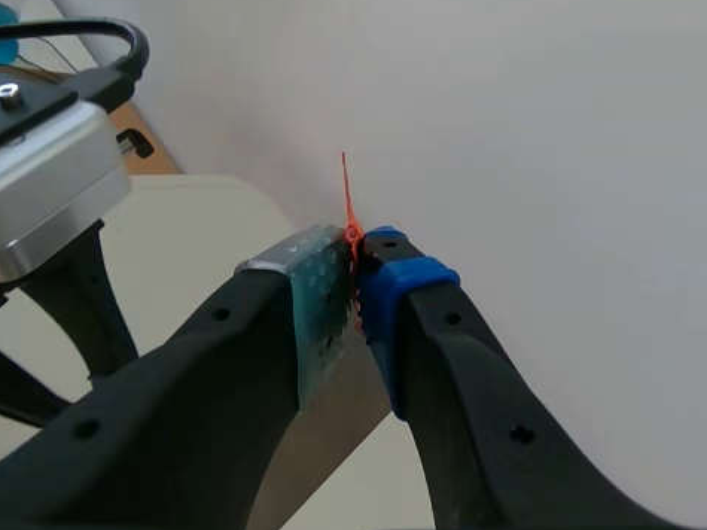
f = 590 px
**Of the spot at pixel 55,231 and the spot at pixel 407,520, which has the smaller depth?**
spot at pixel 55,231

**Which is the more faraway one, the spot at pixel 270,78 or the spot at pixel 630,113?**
spot at pixel 270,78

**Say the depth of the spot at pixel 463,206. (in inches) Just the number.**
27.4

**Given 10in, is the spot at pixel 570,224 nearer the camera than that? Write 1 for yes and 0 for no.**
0

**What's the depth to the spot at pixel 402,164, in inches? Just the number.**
29.2

